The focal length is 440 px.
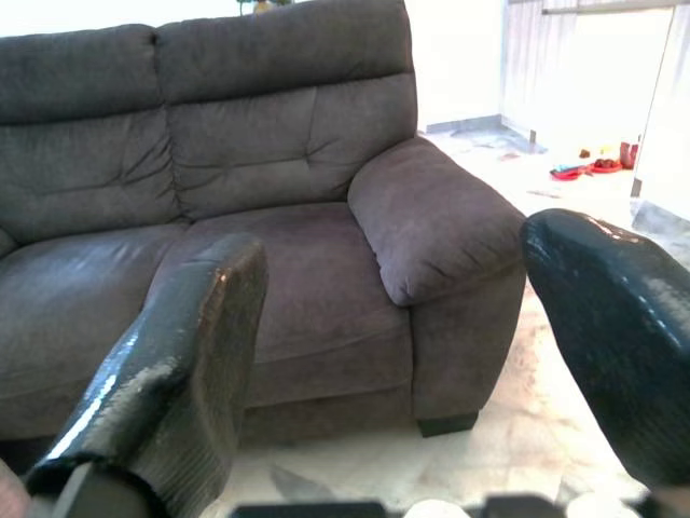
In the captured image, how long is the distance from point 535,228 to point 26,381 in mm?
964

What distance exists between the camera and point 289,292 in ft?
2.673

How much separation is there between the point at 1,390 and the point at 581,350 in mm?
1001

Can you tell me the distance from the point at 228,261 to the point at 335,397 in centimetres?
84.9

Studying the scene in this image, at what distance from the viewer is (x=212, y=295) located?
6.8cm

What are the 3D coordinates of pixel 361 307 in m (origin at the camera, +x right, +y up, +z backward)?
(0.033, -0.098, -0.795)

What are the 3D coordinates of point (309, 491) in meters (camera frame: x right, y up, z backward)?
(-0.072, -0.510, -0.924)

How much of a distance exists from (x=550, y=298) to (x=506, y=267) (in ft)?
2.334

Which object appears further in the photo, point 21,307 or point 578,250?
point 21,307

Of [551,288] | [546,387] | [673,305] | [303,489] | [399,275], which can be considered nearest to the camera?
[673,305]

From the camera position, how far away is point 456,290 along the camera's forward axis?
0.764 meters

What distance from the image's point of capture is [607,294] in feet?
0.229

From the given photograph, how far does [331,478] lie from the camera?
946 mm

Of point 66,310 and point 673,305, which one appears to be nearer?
point 673,305

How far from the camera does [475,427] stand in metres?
1.018

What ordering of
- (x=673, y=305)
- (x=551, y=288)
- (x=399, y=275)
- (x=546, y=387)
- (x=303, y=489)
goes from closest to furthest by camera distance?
(x=673, y=305)
(x=551, y=288)
(x=399, y=275)
(x=303, y=489)
(x=546, y=387)

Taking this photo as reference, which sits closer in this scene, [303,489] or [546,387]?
[303,489]

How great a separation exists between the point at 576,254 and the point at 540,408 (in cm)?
112.7

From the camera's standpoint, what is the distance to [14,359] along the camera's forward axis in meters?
0.791

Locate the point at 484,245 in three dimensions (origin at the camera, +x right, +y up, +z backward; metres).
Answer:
(0.238, 0.013, -0.729)

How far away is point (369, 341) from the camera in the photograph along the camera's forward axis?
2.610 ft

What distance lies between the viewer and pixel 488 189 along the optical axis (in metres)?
0.835

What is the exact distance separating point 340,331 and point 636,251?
2.410 feet
